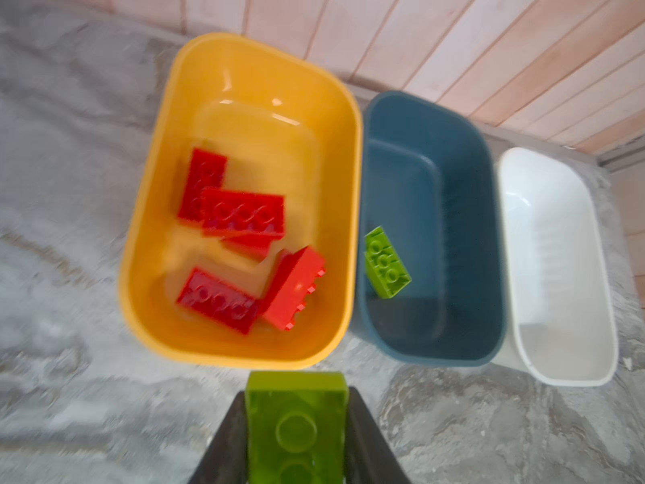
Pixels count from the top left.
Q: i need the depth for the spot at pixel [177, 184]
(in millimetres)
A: About 226 millimetres.
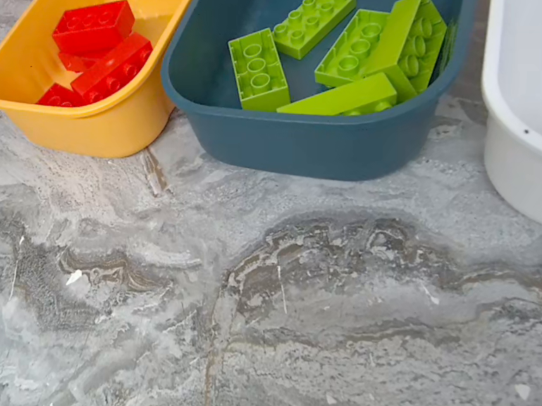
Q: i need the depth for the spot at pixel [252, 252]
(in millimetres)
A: About 303 millimetres.
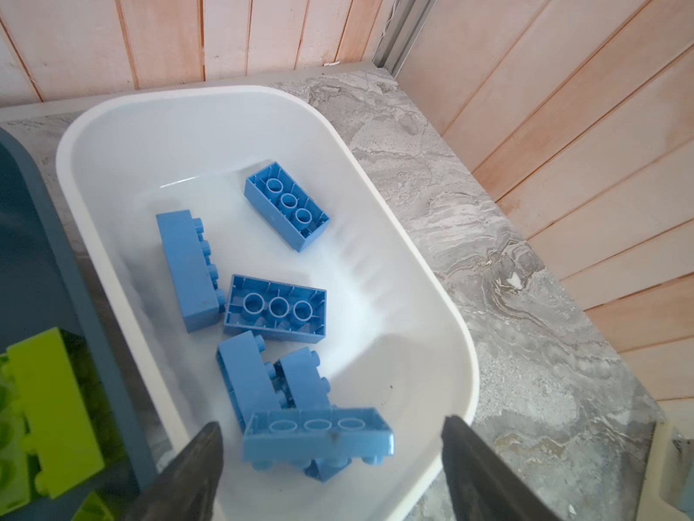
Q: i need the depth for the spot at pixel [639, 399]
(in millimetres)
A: About 335 millimetres.
